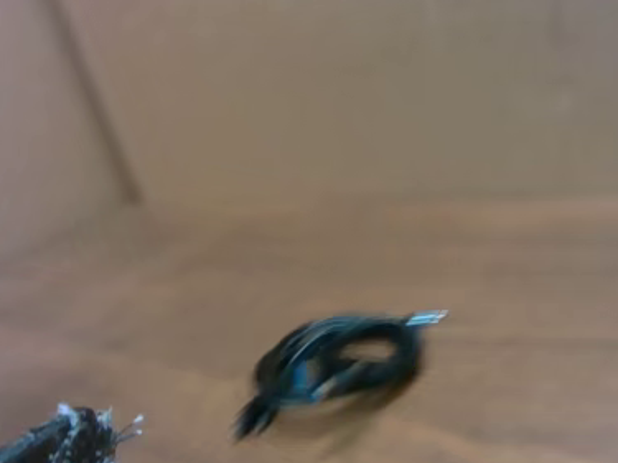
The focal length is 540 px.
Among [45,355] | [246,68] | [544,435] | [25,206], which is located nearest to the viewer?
[544,435]

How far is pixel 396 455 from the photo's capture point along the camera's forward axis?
12.90 inches

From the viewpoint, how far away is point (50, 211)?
1.07 metres

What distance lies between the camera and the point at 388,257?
1.901 ft

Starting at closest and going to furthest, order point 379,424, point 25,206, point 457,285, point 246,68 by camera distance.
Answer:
1. point 379,424
2. point 457,285
3. point 246,68
4. point 25,206

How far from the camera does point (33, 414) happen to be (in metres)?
0.51

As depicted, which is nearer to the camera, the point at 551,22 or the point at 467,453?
the point at 467,453

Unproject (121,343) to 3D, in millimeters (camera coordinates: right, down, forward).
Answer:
(-192, 117, 584)

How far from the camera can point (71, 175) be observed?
1094mm

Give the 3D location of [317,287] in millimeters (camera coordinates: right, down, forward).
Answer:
(10, 59, 564)

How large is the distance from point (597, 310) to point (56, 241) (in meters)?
0.92

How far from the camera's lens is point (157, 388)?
483 millimetres

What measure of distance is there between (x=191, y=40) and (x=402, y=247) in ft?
1.60

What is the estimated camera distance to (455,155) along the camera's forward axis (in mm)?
661

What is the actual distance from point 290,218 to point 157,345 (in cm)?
28.7

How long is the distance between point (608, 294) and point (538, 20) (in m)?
0.30

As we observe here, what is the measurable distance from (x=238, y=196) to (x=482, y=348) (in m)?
0.62

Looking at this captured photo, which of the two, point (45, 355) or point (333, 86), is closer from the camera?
point (45, 355)

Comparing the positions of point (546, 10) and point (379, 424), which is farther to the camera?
point (546, 10)

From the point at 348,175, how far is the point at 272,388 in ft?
1.44

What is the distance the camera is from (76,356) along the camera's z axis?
1.929 feet

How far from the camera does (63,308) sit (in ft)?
2.36

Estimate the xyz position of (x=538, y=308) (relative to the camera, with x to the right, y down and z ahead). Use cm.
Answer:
(18.7, 6.3, 41.4)
